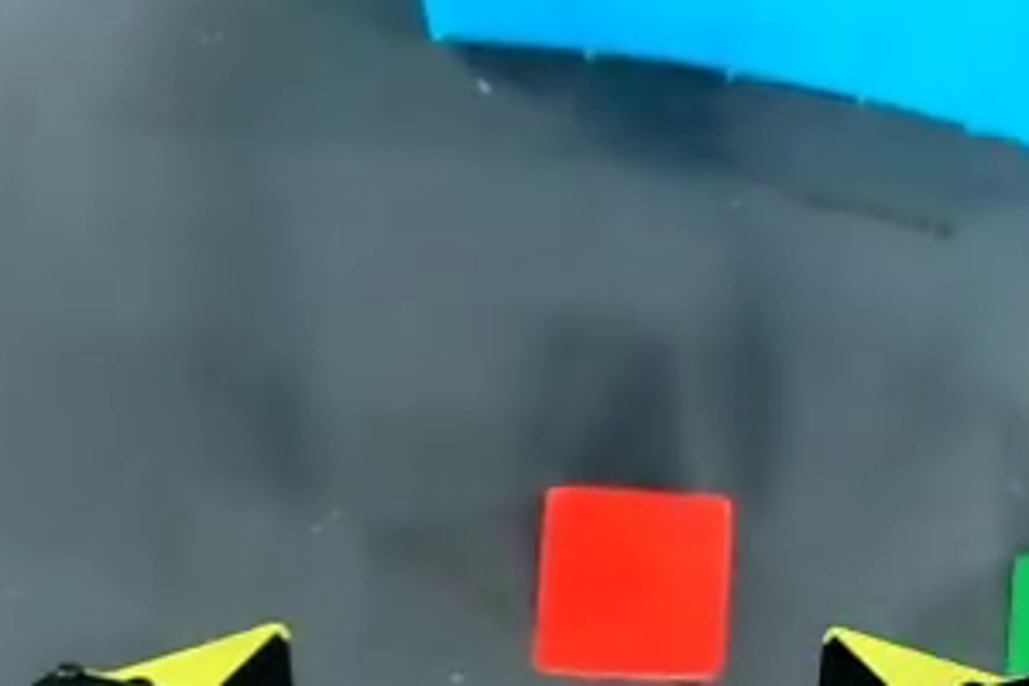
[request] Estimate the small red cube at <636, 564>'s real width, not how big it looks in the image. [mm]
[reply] I'd say 30mm.
